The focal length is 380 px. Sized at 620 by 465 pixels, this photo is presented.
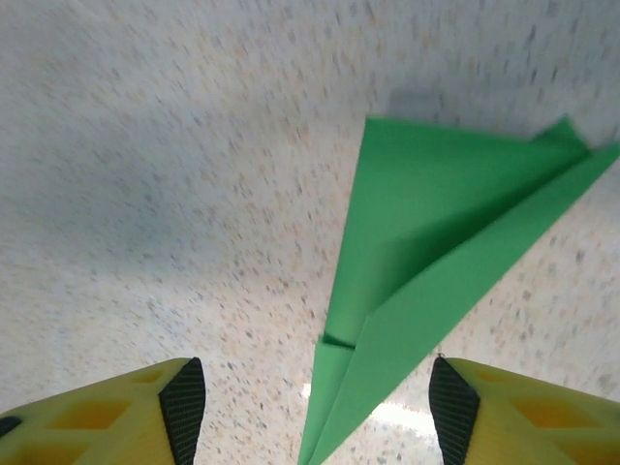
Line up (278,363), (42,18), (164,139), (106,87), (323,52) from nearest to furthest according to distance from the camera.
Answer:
(323,52) → (278,363) → (164,139) → (106,87) → (42,18)

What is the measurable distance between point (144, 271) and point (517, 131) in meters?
0.228

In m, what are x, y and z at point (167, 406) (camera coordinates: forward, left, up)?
(0.073, 0.028, -0.033)

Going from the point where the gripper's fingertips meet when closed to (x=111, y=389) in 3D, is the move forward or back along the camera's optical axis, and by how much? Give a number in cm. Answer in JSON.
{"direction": "back", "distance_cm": 2.0}

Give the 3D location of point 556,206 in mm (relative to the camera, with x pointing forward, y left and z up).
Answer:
(137, -89, 11)

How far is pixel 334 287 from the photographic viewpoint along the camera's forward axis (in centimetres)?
18.2

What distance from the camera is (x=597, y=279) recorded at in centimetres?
13.5

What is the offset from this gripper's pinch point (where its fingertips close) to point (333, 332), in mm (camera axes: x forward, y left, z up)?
(90, -9, -12)

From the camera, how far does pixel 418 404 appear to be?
0.172 metres

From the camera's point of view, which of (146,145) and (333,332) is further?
(146,145)

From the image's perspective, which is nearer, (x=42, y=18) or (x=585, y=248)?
(x=585, y=248)

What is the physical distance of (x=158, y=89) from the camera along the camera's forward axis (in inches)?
8.99

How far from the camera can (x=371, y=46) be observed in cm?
16.4

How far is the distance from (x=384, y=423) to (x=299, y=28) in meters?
0.193

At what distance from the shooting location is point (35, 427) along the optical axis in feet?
0.200

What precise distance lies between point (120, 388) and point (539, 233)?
0.468 feet

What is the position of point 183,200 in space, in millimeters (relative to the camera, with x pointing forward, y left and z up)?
(228, 77, 22)

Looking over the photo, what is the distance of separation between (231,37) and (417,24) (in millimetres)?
98

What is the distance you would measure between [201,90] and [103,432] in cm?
19.2

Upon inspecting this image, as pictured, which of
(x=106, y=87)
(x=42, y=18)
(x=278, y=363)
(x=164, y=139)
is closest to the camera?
(x=278, y=363)

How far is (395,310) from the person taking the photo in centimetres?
16.0

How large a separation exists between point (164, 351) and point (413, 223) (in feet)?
0.618

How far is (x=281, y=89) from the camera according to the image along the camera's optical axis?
0.188m

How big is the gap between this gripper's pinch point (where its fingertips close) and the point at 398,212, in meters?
0.087

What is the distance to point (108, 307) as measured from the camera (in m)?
0.277

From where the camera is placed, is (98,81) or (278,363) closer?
(278,363)

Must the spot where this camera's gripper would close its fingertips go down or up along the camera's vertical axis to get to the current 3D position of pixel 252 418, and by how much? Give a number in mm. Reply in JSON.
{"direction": "down", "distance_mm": 72}
